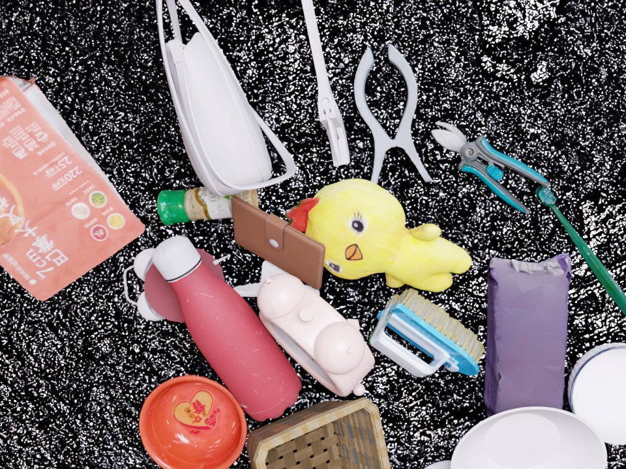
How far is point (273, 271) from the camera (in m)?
0.689
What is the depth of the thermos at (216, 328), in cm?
67.1
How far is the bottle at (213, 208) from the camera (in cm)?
69.9
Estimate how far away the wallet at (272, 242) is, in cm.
67.6
